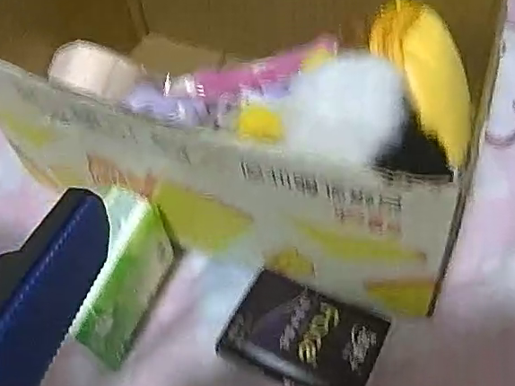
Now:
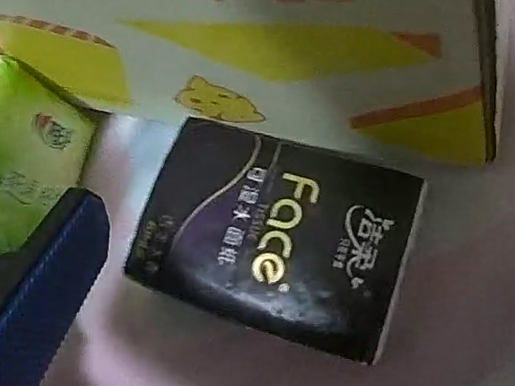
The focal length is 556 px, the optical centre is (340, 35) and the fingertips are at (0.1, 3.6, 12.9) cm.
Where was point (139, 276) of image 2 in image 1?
[227, 349]
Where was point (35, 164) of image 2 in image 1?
[149, 270]
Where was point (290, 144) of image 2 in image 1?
[319, 292]
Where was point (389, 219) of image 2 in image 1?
[374, 336]
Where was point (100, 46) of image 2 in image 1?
[246, 221]
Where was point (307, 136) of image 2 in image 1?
[332, 289]
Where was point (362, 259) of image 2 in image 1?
[357, 356]
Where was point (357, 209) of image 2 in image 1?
[358, 329]
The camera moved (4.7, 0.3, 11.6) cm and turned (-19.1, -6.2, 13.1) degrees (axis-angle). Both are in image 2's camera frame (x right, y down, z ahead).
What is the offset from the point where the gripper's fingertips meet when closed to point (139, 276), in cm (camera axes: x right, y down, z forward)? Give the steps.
In image 1: (227, 349)
Lens distortion: too large to triangulate
Depth by eye ≈ 11.8 cm
Right of the camera ≈ -4.8 cm
Down from the camera ≈ 5.8 cm
From the fingertips = (right, down, depth) - fingertips = (-4.8, 5.8, 11.8) - (0.1, 3.6, 12.9) = (-4.9, 2.2, -1.1) cm
Between the fingers? no
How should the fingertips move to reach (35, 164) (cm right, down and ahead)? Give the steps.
In image 1: (149, 270)
Lens distortion: too large to triangulate
Depth by eye ≈ 14.7 cm
Right of the camera ≈ -9.2 cm
Down from the camera ≈ 3.9 cm
From the fingertips = (right, down, depth) - fingertips = (-9.2, 3.9, 14.7) - (0.1, 3.6, 12.9) = (-9.3, 0.3, 1.8) cm
Between the fingers? no
